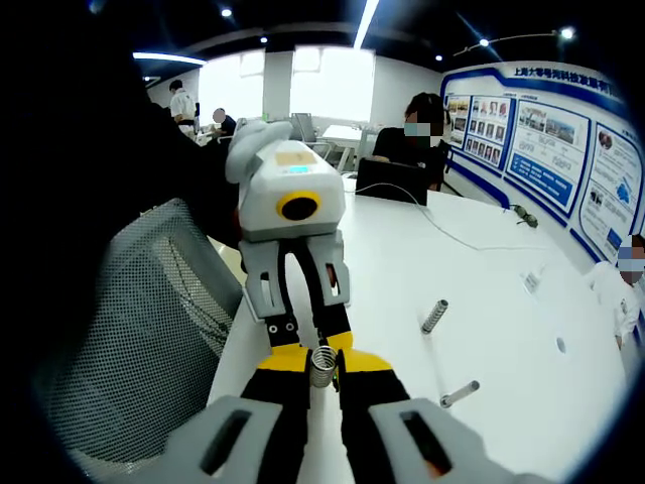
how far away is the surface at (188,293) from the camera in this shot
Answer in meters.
Roughly 0.217 m.
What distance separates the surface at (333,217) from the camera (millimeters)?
150 mm from the camera.
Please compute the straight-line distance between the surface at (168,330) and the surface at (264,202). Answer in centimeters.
Somewhere around 18.8 cm.
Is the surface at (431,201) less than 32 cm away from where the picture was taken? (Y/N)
N
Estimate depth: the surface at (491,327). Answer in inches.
Its depth is about 9.7 in.
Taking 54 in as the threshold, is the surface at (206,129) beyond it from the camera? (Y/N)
Y
